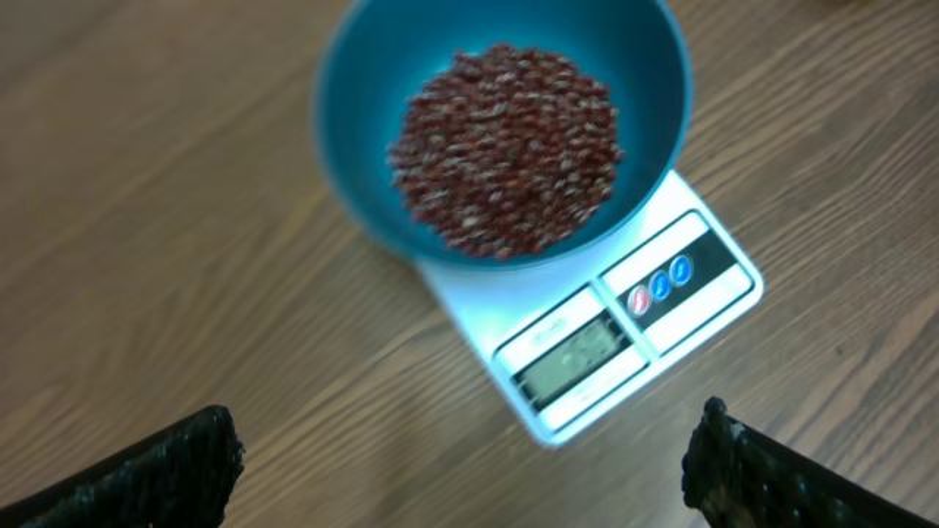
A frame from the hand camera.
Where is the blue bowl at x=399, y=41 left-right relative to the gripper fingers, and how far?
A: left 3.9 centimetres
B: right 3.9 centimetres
A: left 3.9 centimetres
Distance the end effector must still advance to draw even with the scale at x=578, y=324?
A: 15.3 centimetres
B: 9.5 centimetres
A: 15.3 centimetres
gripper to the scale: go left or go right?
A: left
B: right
B: right
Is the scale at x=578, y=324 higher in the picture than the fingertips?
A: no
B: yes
B: yes
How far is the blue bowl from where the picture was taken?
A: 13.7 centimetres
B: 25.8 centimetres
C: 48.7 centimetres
B: 25.8 centimetres
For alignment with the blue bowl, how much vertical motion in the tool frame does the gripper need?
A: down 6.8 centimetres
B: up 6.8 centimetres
B: up 6.8 centimetres
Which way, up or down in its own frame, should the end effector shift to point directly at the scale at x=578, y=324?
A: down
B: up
A: down
